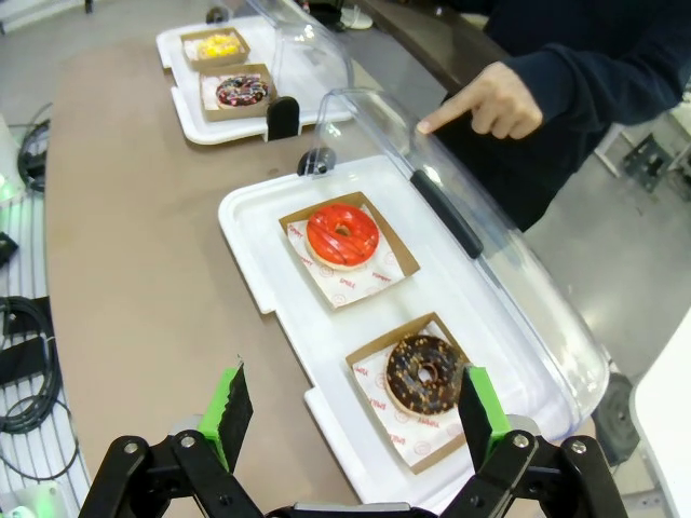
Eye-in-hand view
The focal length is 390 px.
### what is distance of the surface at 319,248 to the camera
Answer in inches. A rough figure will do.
19 inches

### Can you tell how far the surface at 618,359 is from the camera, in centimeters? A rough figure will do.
162 centimeters

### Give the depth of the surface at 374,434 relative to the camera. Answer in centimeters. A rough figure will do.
40 centimeters

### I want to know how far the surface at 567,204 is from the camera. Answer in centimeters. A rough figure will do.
220 centimeters

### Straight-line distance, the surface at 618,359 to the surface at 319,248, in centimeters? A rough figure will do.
190 centimeters

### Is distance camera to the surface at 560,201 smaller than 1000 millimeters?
no

